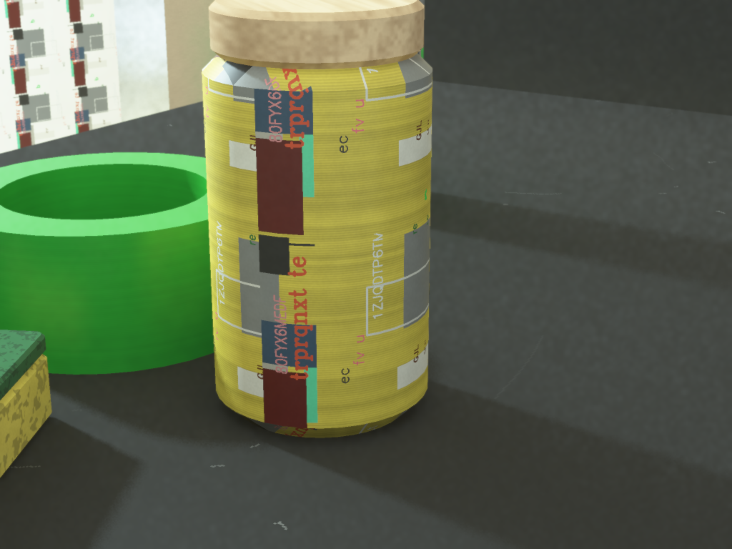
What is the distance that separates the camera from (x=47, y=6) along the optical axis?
3464mm

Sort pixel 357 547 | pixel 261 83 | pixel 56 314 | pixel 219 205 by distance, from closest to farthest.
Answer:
pixel 357 547
pixel 261 83
pixel 219 205
pixel 56 314

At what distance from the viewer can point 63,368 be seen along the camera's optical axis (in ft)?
1.388

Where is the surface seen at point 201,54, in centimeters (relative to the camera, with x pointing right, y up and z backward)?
(-30.1, 40.4, -234.3)

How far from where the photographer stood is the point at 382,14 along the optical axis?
1.122 feet

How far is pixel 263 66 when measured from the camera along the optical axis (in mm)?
345

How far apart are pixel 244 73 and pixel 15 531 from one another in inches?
5.31

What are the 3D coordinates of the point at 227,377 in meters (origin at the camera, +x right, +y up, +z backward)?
(-0.041, -0.031, -0.382)

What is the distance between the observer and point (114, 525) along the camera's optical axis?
331 mm

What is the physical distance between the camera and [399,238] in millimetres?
362

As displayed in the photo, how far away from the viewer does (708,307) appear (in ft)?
1.583

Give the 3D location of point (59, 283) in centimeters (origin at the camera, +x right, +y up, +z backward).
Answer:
(-9.9, -0.3, -41.3)

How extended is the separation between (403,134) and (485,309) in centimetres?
14.2

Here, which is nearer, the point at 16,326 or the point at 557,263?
the point at 16,326

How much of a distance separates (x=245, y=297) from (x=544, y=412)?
101 mm

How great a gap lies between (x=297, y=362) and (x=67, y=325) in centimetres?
9.5

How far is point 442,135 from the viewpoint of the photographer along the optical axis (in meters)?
0.755

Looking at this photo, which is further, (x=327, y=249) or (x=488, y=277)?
(x=488, y=277)

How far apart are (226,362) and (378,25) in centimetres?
11.1

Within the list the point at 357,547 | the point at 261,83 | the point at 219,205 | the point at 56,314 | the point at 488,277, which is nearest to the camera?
the point at 357,547

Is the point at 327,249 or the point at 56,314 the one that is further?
the point at 56,314

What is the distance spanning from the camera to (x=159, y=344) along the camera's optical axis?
42.6 cm

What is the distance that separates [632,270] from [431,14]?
485 mm
